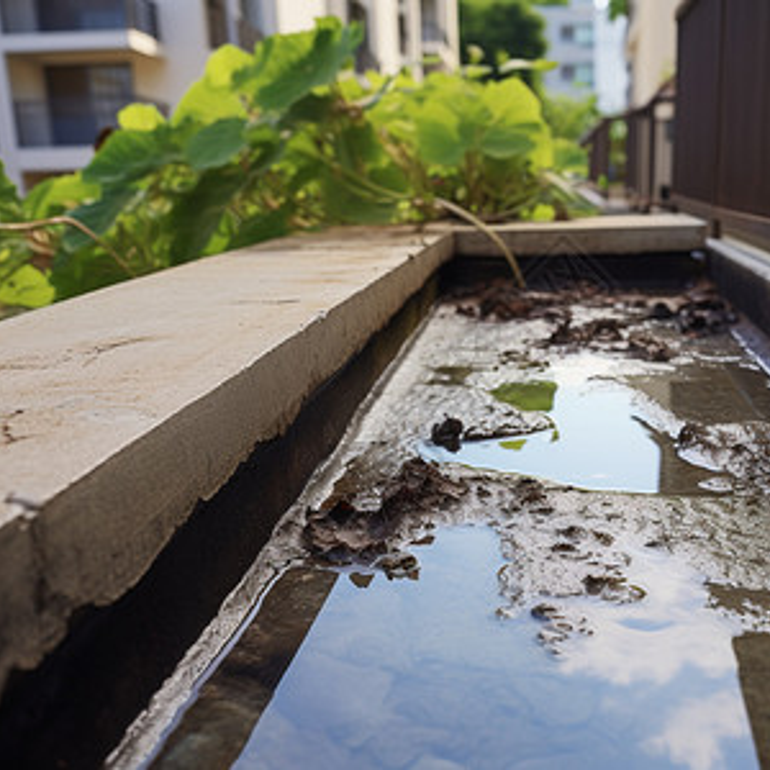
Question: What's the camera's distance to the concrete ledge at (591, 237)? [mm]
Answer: The camera is 3496 mm from the concrete ledge at (591, 237).

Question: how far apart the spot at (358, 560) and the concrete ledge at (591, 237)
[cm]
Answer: I get 170.0 cm.

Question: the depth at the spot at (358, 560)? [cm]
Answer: Maybe 194.9 cm.

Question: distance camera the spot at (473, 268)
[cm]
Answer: It's roughly 362.0 cm from the lens.

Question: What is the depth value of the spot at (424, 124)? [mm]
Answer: Estimated at 3513 mm.

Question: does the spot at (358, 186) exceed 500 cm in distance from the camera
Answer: no

